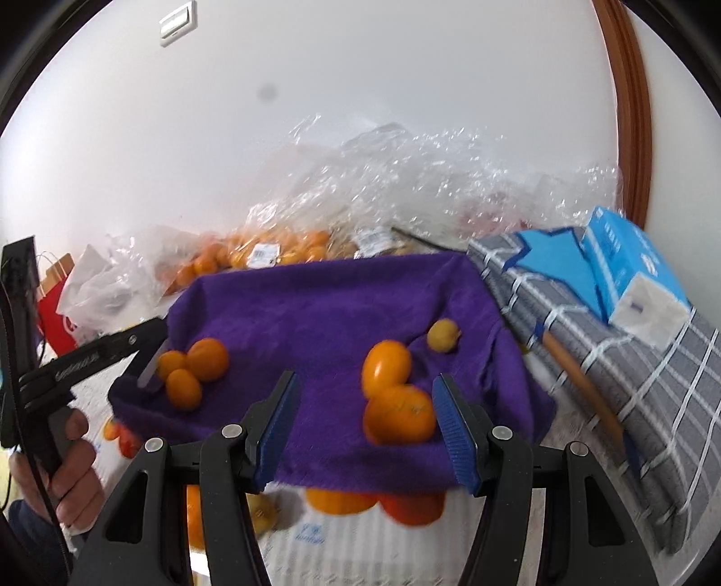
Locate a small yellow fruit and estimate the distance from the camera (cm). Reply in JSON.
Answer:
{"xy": [444, 336], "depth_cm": 20.2}

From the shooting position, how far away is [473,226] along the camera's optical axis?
326 millimetres

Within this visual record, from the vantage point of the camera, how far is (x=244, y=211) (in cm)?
43.2

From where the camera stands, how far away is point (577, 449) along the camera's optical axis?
0.054 metres

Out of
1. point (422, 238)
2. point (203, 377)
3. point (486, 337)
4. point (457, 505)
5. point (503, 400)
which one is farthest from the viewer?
point (422, 238)

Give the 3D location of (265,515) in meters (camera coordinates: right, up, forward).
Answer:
(-0.060, -0.124, 0.121)

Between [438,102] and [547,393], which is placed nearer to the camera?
[547,393]

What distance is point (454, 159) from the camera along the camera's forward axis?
1.132ft

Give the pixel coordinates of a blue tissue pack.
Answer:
(631, 270)

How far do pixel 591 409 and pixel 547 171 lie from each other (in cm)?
39.5

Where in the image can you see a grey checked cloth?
[609,360]

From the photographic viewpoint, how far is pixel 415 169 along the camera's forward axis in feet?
1.162

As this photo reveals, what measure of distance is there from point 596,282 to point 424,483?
249 millimetres

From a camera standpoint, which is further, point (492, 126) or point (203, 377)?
point (492, 126)

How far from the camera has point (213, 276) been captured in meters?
0.313

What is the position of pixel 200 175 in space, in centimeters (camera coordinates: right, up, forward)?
(-30.2, 24.0, 39.9)

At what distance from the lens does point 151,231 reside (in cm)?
30.1

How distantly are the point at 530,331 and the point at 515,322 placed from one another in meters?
0.020

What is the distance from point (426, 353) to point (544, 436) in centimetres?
11.0

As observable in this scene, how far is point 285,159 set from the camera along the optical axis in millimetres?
383
